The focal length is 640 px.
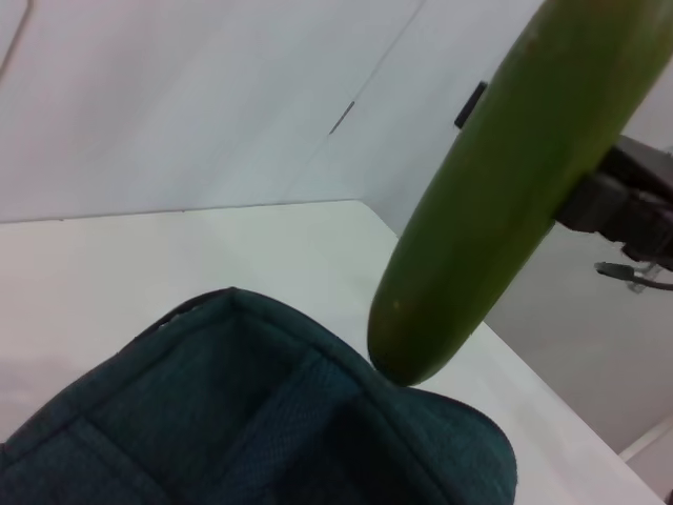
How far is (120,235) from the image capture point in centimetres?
52.2

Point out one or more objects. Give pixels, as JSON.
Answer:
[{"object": "cucumber", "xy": [506, 201]}]

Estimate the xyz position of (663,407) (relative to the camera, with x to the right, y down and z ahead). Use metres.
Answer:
(0.748, 0.343, 1.453)

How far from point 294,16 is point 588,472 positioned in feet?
1.921

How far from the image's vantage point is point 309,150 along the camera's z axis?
2.244 feet

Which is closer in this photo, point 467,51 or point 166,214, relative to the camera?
point 166,214

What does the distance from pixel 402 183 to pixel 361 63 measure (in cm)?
38.6

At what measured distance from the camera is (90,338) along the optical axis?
1.385 ft

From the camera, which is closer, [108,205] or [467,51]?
[108,205]

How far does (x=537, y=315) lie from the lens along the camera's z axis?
61.16 inches

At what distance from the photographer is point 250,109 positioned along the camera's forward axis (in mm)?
545

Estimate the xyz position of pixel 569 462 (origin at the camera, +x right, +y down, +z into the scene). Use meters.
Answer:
(0.267, 0.231, 0.721)

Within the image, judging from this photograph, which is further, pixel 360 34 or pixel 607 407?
pixel 607 407

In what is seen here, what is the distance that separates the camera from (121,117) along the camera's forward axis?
444 millimetres

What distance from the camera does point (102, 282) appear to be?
467 millimetres

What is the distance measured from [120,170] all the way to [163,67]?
0.097 meters

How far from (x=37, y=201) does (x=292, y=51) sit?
227mm

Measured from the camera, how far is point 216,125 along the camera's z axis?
1.737 feet
